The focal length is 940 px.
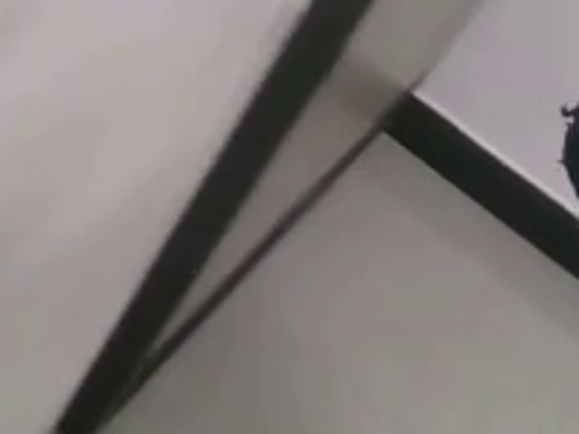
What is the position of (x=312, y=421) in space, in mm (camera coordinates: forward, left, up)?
(912, -17, -193)

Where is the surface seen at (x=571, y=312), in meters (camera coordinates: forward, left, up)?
(1.202, -0.335, -0.113)

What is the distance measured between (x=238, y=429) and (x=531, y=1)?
549 millimetres

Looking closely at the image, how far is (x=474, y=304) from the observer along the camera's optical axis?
3.683ft

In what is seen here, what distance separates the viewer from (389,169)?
1.19m

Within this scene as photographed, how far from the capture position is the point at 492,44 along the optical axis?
1.08 meters

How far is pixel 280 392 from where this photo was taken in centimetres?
91.1

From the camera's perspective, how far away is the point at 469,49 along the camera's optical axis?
108.8cm

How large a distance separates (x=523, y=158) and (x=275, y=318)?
37.0cm

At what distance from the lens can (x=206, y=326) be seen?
913 millimetres

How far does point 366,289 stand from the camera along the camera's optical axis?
3.447 feet

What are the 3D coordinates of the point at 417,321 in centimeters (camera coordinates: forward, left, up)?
(106.1, -13.4, -11.2)

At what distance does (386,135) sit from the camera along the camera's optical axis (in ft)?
3.89

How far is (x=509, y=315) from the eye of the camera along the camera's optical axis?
1143mm
